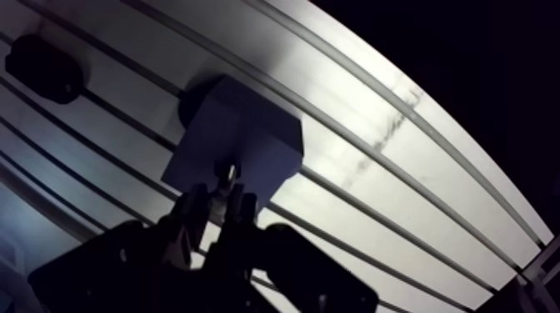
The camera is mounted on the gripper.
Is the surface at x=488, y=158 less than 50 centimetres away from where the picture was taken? yes
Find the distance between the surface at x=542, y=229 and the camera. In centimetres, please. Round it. 32 centimetres
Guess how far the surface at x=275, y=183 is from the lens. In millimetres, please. 218 millimetres
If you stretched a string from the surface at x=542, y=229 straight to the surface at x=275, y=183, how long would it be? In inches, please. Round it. 15 inches
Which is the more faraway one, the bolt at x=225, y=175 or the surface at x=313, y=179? the surface at x=313, y=179
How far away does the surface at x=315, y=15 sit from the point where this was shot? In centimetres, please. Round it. 23 centimetres
